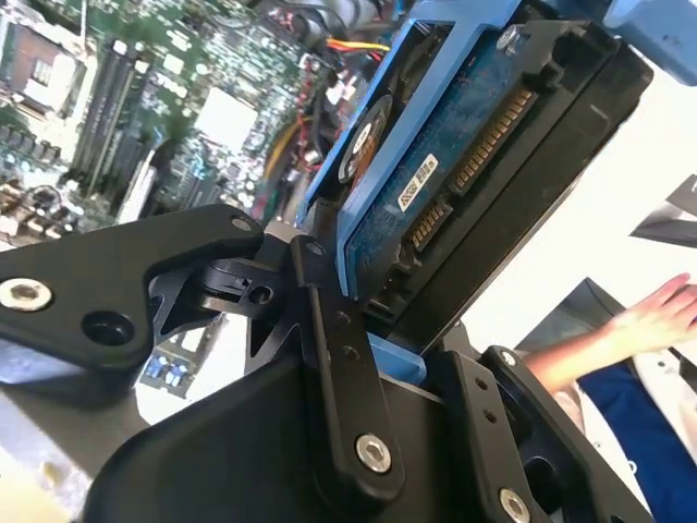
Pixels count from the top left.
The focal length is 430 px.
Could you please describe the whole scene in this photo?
A black gripper is close to a hard drive held in a blue plastic caddy, with its connectors facing the camera. Behind it, to the upper left, is a green circuit board with slots, components and coloured wires. At the right, a person's hand and forearm are visible near a white surface.
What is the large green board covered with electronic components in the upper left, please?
It is a computer motherboard.
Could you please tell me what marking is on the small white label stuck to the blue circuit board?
The small white label has a black printed code on it.
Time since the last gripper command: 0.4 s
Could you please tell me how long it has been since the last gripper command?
0.4 s
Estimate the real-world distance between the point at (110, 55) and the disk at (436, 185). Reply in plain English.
Approximately 15.8 inches.
